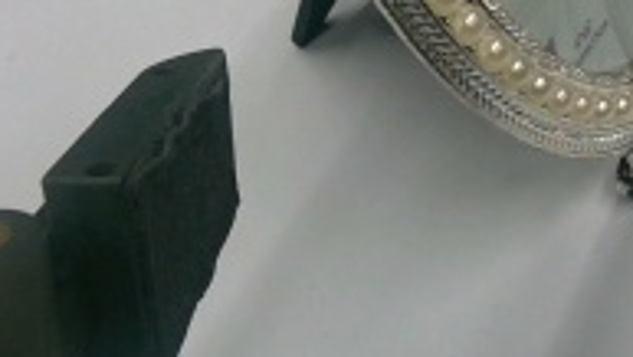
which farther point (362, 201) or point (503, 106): Point (362, 201)
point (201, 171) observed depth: 3.7 in
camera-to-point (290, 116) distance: 8.7 in
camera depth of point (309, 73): 9.0 in
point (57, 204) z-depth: 3.1 in
